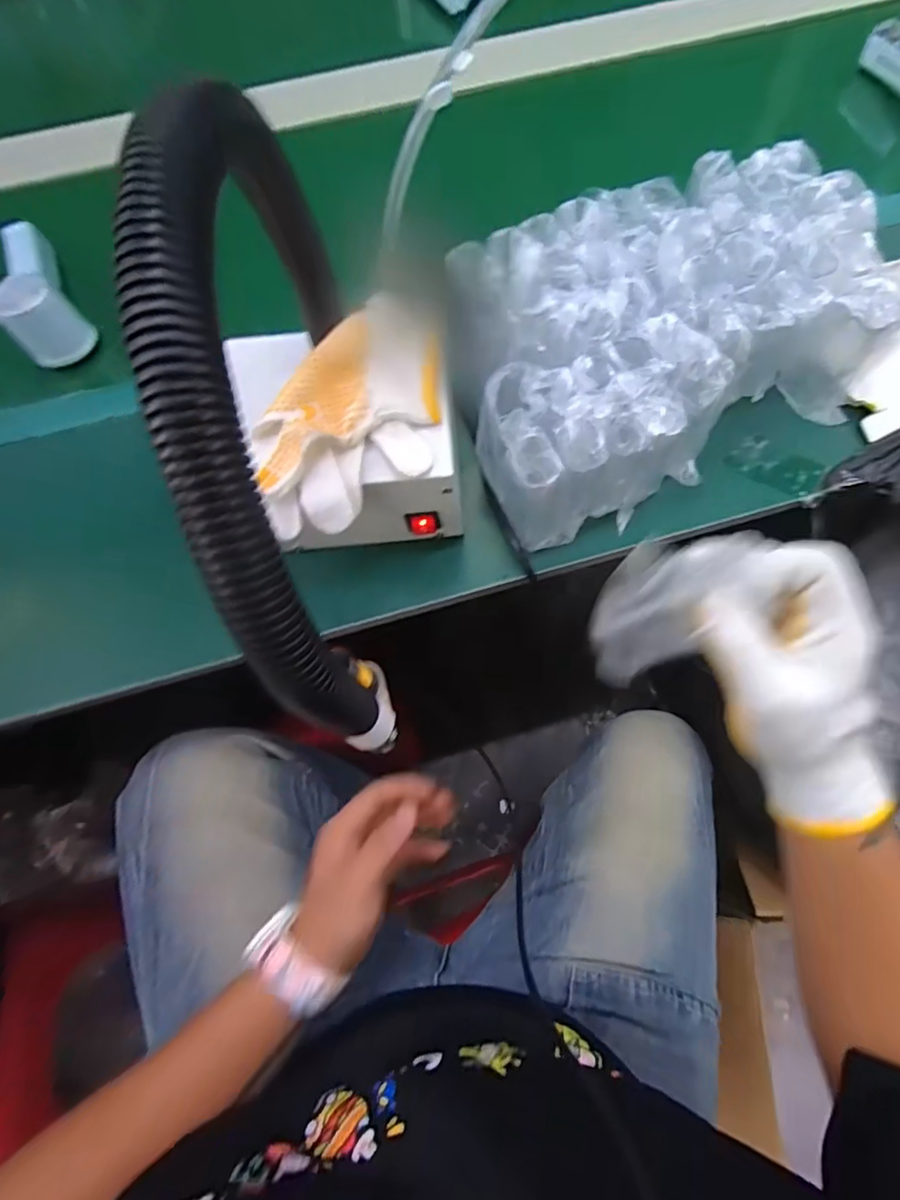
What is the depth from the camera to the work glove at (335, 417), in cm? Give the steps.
Edges: (256, 487), (441, 340)
True size across the view ~ 15.5 cm
Size in the image = sqrt((441 - 256)**2 + (487 - 340)**2) = 236 px
Focal length ~ 560 px
Distance = focal length * true size / size in the image = 560 * 15.5 / 236 = 36.8 cm
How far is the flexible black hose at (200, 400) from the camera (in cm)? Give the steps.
Edges: (191, 80), (298, 716)
True size across the view ~ 30.1 cm
Size in the image = sqrt((298 - 191)**2 + (716 - 80)**2) = 645 px
Distance = focal length * true size / size in the image = 560 * 30.1 / 645 = 26.1 cm
